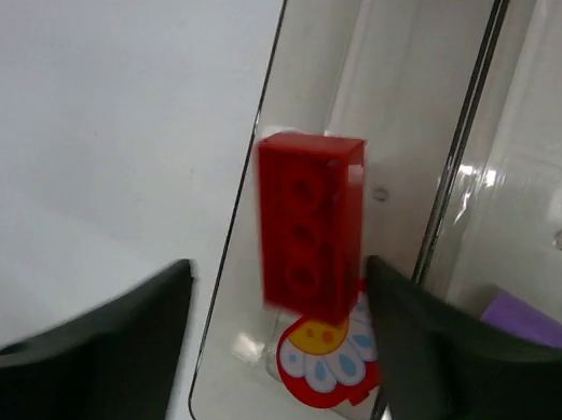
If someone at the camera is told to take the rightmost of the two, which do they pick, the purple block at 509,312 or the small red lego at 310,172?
the purple block

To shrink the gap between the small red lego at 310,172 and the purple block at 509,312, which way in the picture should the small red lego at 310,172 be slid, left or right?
right

